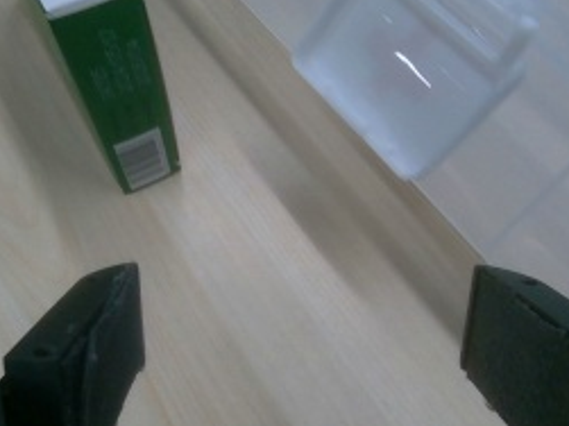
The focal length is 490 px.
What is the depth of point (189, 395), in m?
0.182
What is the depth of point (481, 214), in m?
0.219
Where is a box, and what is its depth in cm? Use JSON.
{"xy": [96, 16], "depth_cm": 14.0}
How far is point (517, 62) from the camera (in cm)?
13.5
